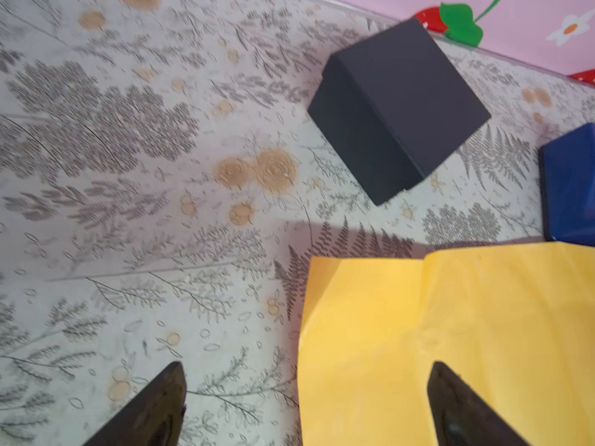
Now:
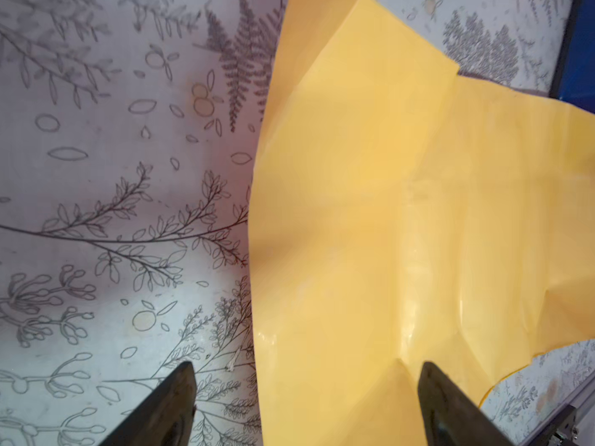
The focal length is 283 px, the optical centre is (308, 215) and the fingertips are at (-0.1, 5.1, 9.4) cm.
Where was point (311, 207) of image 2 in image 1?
[337, 364]
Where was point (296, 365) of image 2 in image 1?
out of view
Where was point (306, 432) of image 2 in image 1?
out of view
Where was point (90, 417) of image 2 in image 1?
out of view
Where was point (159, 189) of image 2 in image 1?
[251, 361]
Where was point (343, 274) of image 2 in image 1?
[371, 414]
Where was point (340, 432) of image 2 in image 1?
out of view
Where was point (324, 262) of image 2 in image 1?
[353, 404]
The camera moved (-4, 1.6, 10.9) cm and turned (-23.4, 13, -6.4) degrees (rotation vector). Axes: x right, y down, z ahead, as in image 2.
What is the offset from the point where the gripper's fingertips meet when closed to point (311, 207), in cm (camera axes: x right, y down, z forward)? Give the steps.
Same point in image 1: (337, 364)
Lens distortion: small
With the camera's turn undone = (337, 364) rotated by (23.4, -13, 6.4) degrees = (263, 236)
Disparity in x = 263 - 311 = -48 px
Pixels from centre = 263 - 308 = -45 px
Depth = (focal length · move right - pixels from centre · move ahead) / disparity = (283 · (-4) - (-45) · 10.9) / (-48) = (-1132 - (-490.5)) / (-48) = -641.5 / (-48) = 13.4 cm
Right of the camera = (x - centre x) · depth / focal length = (311 - 308) · 13.4 / 283 = 0.1 cm
Down from the camera = (y - centre y) · depth / focal length = (207 - 215) · 13.4 / 283 = -0.4 cm
From the fingertips = (right, down, depth) - fingertips = (0.1, -0.4, 13.4) - (-0.1, 5.1, 9.4) = (0.2, -5.5, 4.0) cm
Would closing now pinch that exact spot? no
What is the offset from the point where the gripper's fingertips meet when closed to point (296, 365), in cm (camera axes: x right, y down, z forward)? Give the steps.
Same point in image 1: out of view, so can't triangulate
Depth ≈ 14.1 cm
Right of the camera ≈ -0.6 cm
Down from the camera ≈ 7.0 cm
From the fingertips = (right, down, depth) - fingertips = (-0.6, 7.0, 14.1) - (-0.1, 5.1, 9.4) = (-0.5, 1.9, 4.7) cm
Would closing now pinch that exact spot? no
